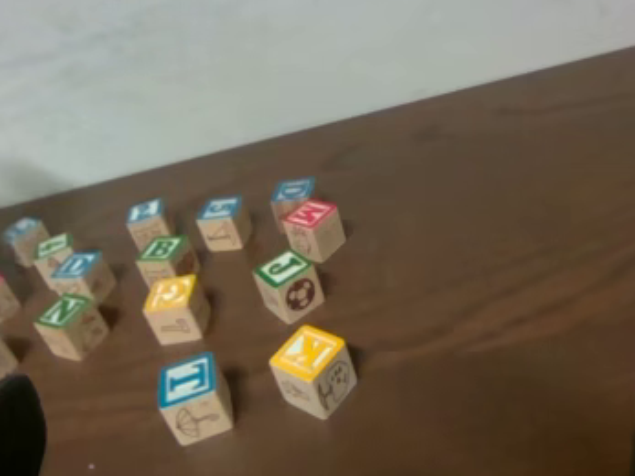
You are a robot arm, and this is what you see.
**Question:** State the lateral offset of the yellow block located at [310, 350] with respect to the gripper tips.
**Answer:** Left 12 mm.

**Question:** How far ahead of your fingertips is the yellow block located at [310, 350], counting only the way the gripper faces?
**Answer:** 172 mm.

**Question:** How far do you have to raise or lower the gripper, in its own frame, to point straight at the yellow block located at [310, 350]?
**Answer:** Down 119 mm.

